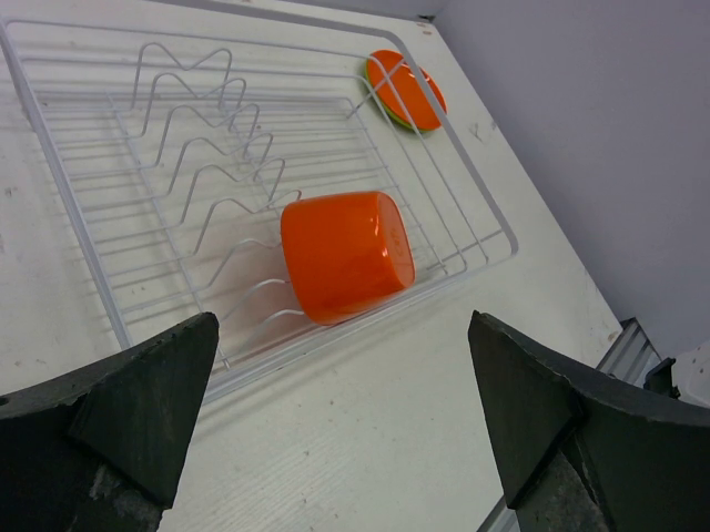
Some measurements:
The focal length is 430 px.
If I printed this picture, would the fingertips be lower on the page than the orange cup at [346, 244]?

yes

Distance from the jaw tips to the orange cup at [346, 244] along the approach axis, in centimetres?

16.0cm

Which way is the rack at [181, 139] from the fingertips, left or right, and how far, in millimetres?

170mm to the left

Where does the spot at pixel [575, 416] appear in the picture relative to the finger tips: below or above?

below

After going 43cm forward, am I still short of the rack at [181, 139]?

no

